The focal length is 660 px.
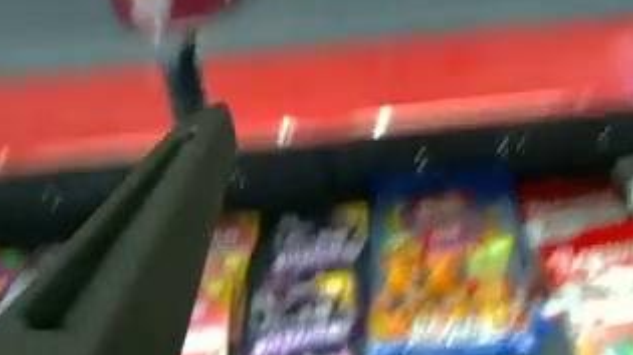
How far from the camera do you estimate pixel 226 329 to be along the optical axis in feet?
2.176

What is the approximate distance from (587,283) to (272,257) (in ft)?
1.083

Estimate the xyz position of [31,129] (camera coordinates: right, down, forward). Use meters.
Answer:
(-0.134, -0.023, 0.346)

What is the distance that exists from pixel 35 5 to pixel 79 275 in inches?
13.23

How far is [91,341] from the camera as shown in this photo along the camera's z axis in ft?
0.271

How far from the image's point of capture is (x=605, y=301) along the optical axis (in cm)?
59.3

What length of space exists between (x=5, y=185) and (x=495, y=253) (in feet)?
1.837

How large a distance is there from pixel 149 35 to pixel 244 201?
0.461m

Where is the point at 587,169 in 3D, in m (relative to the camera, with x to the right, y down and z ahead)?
(0.319, -0.008, 0.735)

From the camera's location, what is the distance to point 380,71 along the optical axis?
0.309 metres

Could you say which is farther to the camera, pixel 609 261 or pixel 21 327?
pixel 609 261

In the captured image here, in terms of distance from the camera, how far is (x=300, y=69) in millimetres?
313

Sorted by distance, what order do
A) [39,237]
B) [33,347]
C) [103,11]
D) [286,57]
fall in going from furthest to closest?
[39,237] > [103,11] > [286,57] > [33,347]

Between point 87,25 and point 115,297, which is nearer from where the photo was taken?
point 115,297

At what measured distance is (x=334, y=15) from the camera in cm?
32.9

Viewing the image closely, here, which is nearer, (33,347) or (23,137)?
(33,347)

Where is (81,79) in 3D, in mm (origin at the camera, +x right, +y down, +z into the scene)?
(-107, -46, 333)

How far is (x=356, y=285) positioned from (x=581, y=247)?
0.231 meters

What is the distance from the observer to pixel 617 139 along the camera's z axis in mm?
717

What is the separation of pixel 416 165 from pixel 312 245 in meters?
0.148

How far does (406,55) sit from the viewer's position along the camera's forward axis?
0.305 meters

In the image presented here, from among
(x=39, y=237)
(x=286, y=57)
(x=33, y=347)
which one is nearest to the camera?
(x=33, y=347)

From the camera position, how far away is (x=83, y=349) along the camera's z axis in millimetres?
81
